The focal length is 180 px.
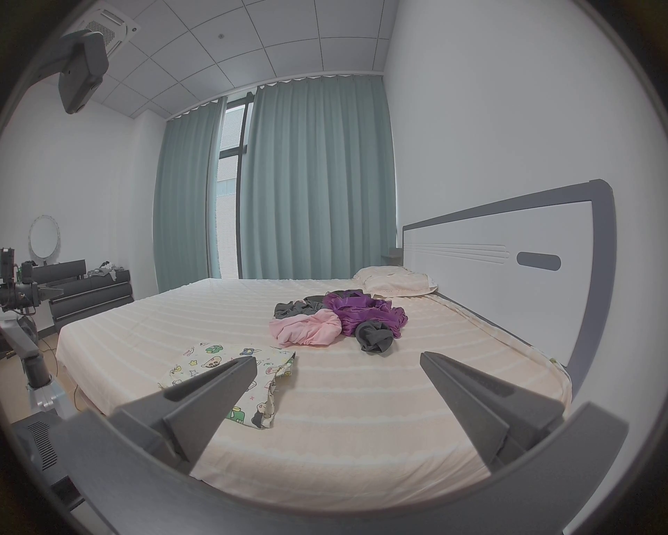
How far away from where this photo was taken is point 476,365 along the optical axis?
1.171 ft

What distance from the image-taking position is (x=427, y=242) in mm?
1090

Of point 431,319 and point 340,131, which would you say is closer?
point 431,319

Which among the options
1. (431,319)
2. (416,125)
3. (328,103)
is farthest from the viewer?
(328,103)

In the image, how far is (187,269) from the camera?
2.013 meters

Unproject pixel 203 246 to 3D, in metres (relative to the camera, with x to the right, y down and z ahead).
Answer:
(-1.627, -0.268, 1.947)

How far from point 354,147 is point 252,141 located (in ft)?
3.965

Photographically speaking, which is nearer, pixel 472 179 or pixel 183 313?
pixel 472 179

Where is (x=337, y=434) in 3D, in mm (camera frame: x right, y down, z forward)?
(7, 279, 238)

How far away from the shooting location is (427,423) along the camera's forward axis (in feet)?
0.774

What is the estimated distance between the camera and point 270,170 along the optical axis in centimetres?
179.3

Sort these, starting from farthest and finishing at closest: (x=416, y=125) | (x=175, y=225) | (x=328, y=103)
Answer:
(x=175, y=225) → (x=328, y=103) → (x=416, y=125)

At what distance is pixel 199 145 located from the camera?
1.791 meters

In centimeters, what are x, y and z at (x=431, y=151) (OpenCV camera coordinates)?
(61.7, -73.3, 92.5)

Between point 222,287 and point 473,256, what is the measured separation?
1634 millimetres

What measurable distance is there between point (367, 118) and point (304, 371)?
2.391 metres

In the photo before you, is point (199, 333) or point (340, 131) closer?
point (199, 333)

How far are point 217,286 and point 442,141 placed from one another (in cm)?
187.2

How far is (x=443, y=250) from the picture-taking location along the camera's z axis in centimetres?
88.7

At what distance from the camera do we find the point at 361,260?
1954mm

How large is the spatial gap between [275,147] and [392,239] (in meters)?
1.689

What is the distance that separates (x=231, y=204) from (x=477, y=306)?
98.13 inches

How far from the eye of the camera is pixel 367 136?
1718 millimetres
